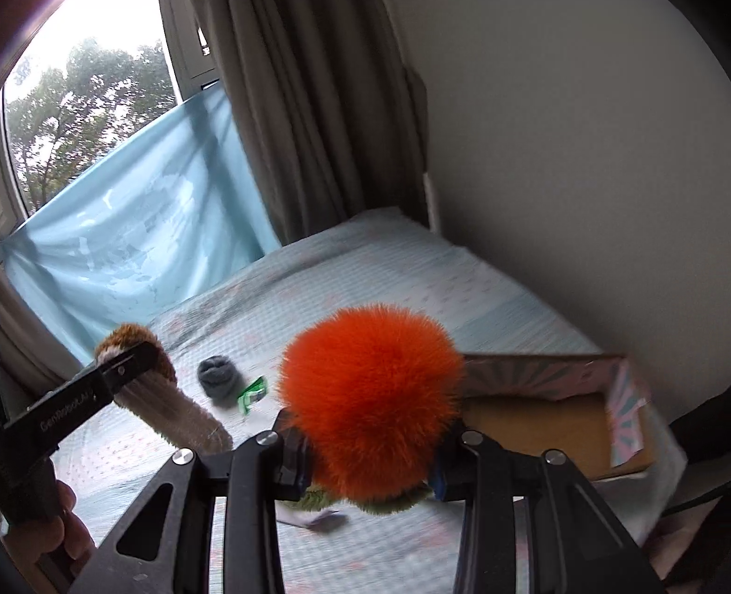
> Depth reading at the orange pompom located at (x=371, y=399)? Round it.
0.08 metres or so.
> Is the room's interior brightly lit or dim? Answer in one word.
Dim
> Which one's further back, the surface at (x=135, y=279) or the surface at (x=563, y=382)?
That would be the surface at (x=135, y=279).
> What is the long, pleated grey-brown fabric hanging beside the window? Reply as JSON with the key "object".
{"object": "curtain"}
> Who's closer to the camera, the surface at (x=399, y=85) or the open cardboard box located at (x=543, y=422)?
Pretty sure it's the open cardboard box located at (x=543, y=422).
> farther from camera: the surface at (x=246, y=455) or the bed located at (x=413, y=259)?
the bed located at (x=413, y=259)
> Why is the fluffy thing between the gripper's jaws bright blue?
The fluffy thing between the jaws is actually orange, not blue.
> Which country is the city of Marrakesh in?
Morocco
